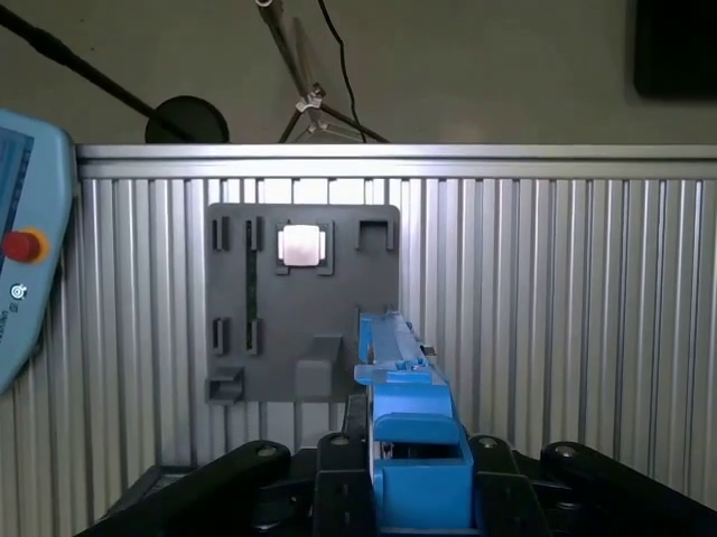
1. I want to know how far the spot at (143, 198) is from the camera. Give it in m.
0.482 m.
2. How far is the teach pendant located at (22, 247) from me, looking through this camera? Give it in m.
0.433 m.
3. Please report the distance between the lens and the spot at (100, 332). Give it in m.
0.486 m.
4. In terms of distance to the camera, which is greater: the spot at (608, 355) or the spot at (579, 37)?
The spot at (579, 37).
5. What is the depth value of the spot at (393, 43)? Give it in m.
1.275 m.
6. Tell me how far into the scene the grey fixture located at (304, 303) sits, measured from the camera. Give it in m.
0.476 m.
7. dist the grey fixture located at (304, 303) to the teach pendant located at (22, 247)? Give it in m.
0.282 m.
